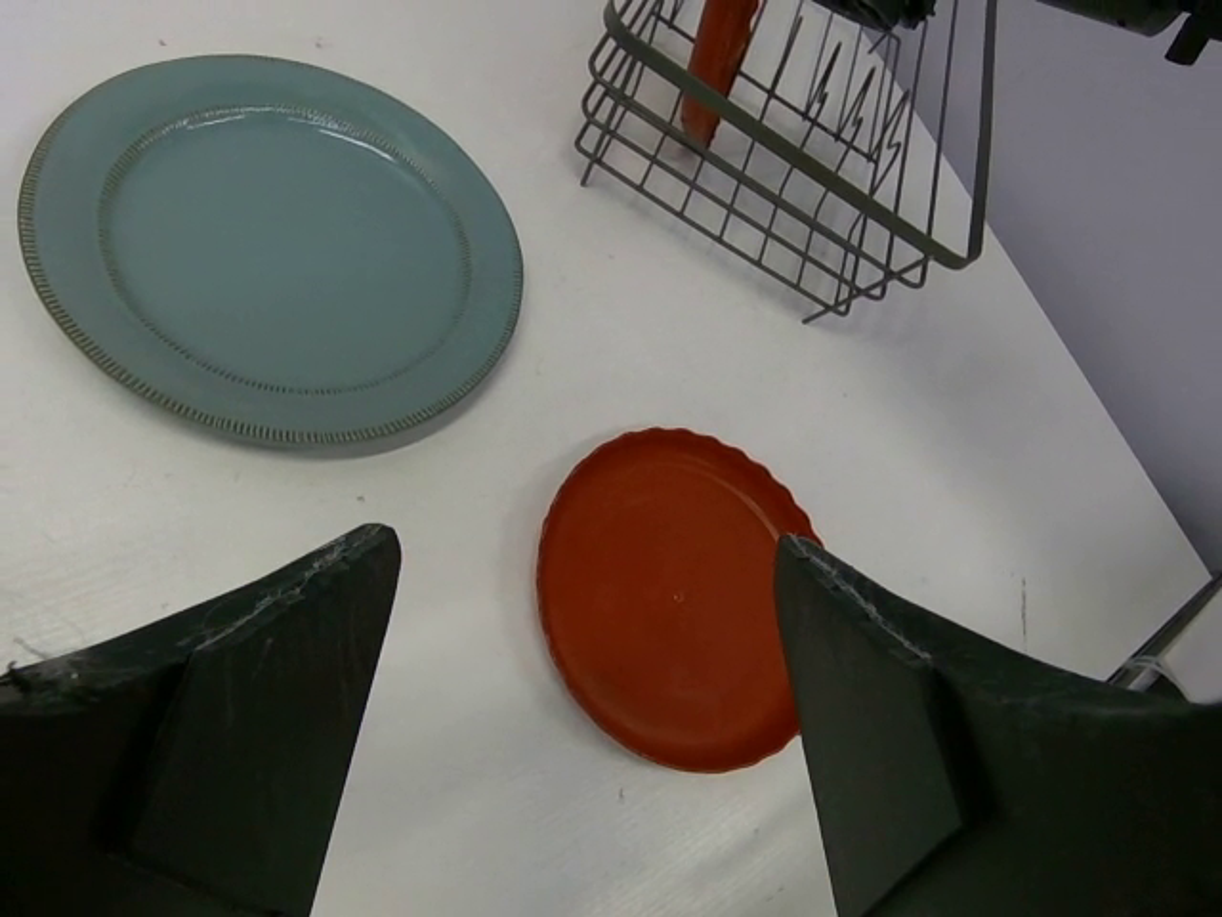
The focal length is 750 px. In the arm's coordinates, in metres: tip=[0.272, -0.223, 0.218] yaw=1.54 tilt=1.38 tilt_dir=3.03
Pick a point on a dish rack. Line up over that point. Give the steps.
Dish rack: pixel (821, 182)
Going straight down, the gripper lands at: (392, 707)
Gap right in the picture ≈ 0.168 m
Gap up in the picture ≈ 0.270 m
Picture right, in the arm's axes = (cos(yaw), sin(yaw)) = (cos(1.54), sin(1.54)) = (0.031, 1.000)
Picture up, in the arm's axes = (-sin(yaw), cos(yaw)) = (-1.000, 0.031)
Move = gap right × picture right + gap up × picture up = 0.168 × (0.031, 1.000) + 0.270 × (-1.000, 0.031) = (-0.265, 0.176) m
Goal = tip + move = (0.272, -0.223) + (-0.265, 0.176) = (0.007, -0.047) m
Distance to move = √((-0.265)² + 0.176²) = 0.318 m
Lined up before the move (within 0.02 m)? 0.318 ≥ 0.02, so no
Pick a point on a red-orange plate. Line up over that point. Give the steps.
Red-orange plate: pixel (663, 526)
Going straight down, the gripper lands at: (392, 707)
Gap right in the picture ≈ 0.125 m
Gap up in the picture ≈ 0.102 m
Picture right, in the arm's axes = (cos(yaw), sin(yaw)) = (cos(1.54), sin(1.54)) = (0.031, 1.000)
Picture up, in the arm's axes = (-sin(yaw), cos(yaw)) = (-1.000, 0.031)
Move = gap right × picture right + gap up × picture up = 0.125 × (0.031, 1.000) + 0.102 × (-1.000, 0.031) = (-0.098, 0.128) m
Goal = tip + move = (0.272, -0.223) + (-0.098, 0.128) = (0.174, -0.095) m
Distance to move = √((-0.098)² + 0.128²) = 0.161 m
Lined up before the move (within 0.02 m)? 0.161 ≥ 0.02, so no
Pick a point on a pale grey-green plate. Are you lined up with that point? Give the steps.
Pale grey-green plate: pixel (264, 243)
Going straight down, the gripper lands at: (392, 707)
Gap right in the picture ≈ -0.094 m
Gap up in the picture ≈ 0.203 m
Picture right, in the arm's axes = (cos(yaw), sin(yaw)) = (cos(1.54), sin(1.54)) = (0.031, 1.000)
Picture up, in the arm's axes = (-sin(yaw), cos(yaw)) = (-1.000, 0.031)
Move = gap right × picture right + gap up × picture up = -0.094 × (0.031, 1.000) + 0.203 × (-1.000, 0.031) = (-0.206, -0.088) m
Goal = tip + move = (0.272, -0.223) + (-0.206, -0.088) = (0.066, -0.311) m
Distance to move = √((-0.206)² + (-0.088)²) = 0.224 m
Lined up (within 0.02 m)? 0.224 ≥ 0.02, so no
